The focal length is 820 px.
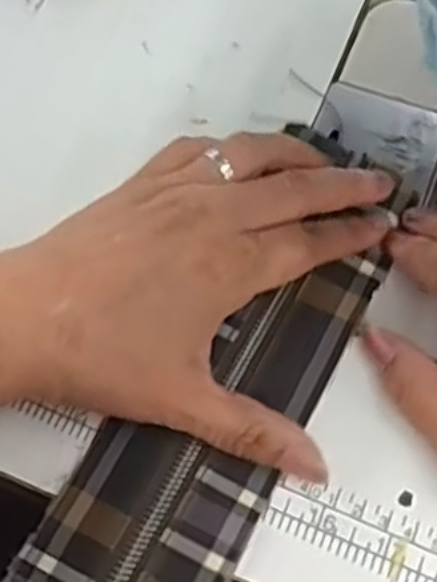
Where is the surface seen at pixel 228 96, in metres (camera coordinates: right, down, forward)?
(0.004, -0.090, 0.382)

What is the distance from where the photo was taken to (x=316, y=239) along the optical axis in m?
0.323

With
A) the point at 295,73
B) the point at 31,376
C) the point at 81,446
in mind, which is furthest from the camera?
the point at 295,73

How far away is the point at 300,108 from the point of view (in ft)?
1.247

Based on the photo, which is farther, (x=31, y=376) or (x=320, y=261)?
(x=320, y=261)

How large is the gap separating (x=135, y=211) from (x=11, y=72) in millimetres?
123

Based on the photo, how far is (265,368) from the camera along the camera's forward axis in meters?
0.323

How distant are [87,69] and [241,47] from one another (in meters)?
0.074

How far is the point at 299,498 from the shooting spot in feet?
1.000

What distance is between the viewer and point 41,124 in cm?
37.4

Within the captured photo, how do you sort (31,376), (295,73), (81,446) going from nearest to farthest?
(31,376) → (81,446) → (295,73)

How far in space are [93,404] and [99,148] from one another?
5.35 inches

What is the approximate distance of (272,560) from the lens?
0.294m

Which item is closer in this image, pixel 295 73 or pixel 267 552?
pixel 267 552

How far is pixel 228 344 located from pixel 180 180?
67 millimetres

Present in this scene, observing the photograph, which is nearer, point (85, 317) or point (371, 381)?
point (85, 317)

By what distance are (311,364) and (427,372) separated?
0.144 feet

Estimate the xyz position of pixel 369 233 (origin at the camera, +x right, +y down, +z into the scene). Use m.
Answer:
(0.061, -0.023, 0.340)

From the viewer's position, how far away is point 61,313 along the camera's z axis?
28.0 cm

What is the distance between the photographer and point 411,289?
0.343 meters

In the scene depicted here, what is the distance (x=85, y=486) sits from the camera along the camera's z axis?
299 mm

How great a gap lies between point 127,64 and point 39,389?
0.179 meters

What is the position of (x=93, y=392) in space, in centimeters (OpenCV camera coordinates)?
(-4.4, 3.6, 28.4)
